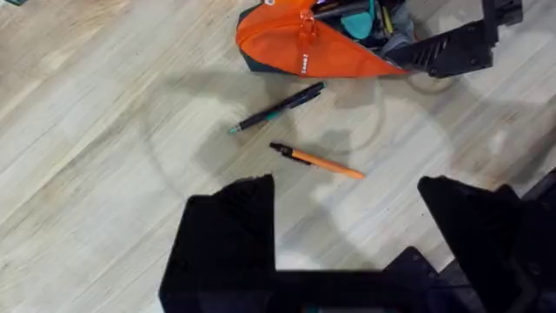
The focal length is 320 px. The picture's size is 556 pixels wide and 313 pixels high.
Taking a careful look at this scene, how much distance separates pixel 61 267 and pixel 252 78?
1.197 ft

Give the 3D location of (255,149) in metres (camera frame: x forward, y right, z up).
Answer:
(0.440, -0.027, 0.014)

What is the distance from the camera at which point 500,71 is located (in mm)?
467

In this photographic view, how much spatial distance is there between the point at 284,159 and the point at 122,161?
0.217 metres

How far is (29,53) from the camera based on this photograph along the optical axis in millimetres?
391

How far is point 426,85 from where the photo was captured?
0.457 metres

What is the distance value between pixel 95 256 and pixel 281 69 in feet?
1.170

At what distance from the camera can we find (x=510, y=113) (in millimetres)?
478

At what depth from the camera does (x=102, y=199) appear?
0.425 m

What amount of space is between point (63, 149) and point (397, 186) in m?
0.464

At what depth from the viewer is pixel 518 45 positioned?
46.4 cm

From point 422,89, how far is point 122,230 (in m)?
0.466

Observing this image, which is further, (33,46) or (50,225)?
(50,225)

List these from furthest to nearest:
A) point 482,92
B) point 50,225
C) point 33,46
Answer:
1. point 482,92
2. point 50,225
3. point 33,46

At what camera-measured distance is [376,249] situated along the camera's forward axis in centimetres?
48.2

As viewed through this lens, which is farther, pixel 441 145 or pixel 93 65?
pixel 441 145

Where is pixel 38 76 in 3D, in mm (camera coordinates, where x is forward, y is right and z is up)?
(396, -296, 104)

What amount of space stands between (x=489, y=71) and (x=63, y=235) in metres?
0.643

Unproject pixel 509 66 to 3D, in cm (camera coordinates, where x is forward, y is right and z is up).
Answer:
(46.7, 34.6, 13.8)

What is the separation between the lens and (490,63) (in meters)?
0.290

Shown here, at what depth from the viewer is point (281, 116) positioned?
1.436ft

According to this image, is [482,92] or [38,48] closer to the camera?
[38,48]

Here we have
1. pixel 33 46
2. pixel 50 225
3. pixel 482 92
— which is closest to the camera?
pixel 33 46
